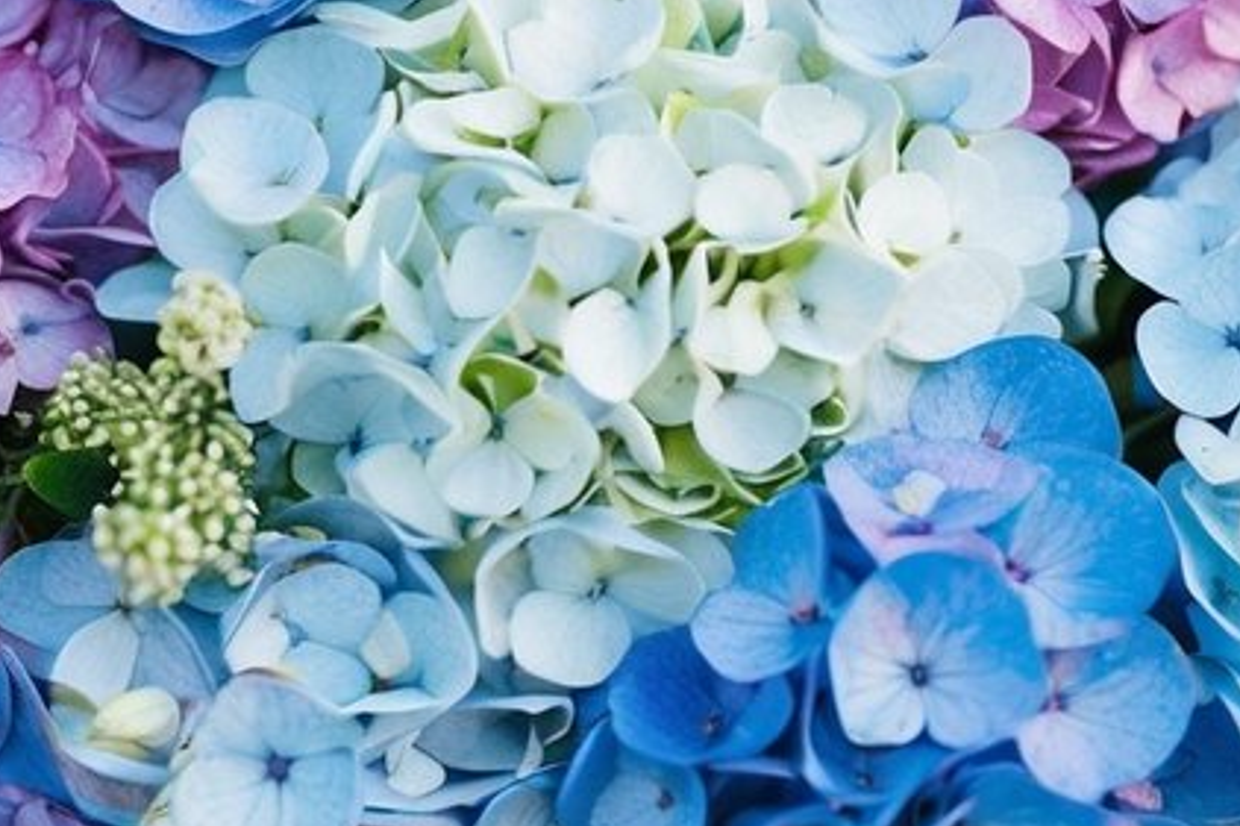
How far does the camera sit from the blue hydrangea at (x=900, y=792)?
About 79.9 cm.
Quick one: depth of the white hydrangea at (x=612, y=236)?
About 82.1 cm.
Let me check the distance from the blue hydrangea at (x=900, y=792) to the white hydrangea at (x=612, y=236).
About 9.7 cm.
